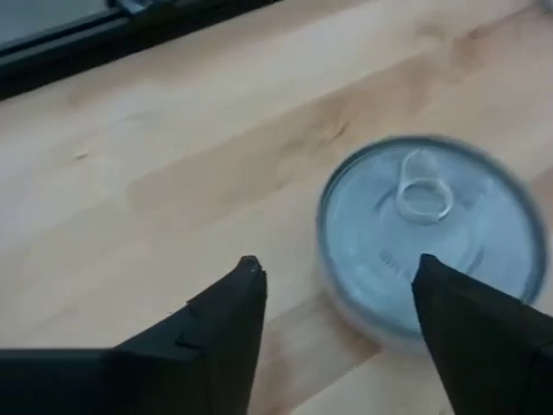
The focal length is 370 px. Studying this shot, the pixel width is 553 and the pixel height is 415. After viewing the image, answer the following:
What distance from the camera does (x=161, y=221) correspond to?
0.640 feet

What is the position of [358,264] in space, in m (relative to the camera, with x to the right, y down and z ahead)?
(0.032, 0.022, 0.144)

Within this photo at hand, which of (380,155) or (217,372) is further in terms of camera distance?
(380,155)

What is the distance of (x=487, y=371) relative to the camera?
0.216 feet

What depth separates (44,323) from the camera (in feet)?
0.57

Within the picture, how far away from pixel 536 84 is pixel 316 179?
6.19 inches

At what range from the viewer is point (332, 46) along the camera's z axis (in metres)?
0.25

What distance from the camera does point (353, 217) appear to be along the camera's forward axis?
0.501ft

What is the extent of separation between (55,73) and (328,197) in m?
0.21

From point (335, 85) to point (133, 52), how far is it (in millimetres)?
141

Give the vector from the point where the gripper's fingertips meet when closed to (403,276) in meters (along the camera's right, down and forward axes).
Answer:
(0.030, 0.006, 0.031)

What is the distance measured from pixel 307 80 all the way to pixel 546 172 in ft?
0.49

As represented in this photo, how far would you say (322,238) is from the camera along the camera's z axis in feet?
0.49

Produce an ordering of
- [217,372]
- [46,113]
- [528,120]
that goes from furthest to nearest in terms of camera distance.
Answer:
[46,113]
[528,120]
[217,372]

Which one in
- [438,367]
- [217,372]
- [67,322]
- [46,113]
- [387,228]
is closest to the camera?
[217,372]

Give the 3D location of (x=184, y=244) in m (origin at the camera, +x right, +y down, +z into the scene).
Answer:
(-0.045, 0.018, 0.187)

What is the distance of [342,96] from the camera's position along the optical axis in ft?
0.75

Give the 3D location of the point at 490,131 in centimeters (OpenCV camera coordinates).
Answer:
(12.4, -4.4, 20.7)

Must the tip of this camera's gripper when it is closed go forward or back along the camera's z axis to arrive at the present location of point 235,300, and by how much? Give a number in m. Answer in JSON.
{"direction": "back", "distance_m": 0.031}

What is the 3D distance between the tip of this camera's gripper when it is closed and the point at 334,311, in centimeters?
6.2

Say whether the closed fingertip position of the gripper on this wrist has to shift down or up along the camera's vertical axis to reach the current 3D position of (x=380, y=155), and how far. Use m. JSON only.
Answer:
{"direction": "up", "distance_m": 0.043}

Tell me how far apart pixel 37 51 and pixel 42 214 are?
109 millimetres

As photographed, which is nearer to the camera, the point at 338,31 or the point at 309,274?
the point at 309,274

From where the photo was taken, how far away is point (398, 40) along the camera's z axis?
252 millimetres

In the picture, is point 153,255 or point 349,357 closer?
point 349,357

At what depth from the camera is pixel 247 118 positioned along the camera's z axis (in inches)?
8.93

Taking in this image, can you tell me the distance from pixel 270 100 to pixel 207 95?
40 millimetres
